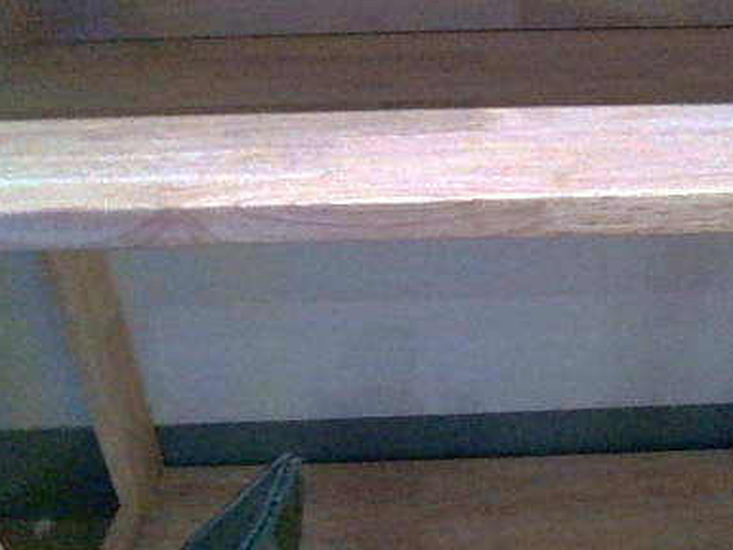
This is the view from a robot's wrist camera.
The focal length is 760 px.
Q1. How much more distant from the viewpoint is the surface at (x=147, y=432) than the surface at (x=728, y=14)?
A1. Around 9 in.

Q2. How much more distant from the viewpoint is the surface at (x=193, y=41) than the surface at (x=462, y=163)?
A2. Around 9 in.

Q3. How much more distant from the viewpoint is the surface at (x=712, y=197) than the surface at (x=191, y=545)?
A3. Around 7 in.

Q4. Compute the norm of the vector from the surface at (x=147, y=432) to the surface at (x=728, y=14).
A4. Around 24 in.

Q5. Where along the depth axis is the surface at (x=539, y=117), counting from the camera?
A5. Around 14 in.

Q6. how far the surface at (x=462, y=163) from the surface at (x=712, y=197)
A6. Around 4 in.

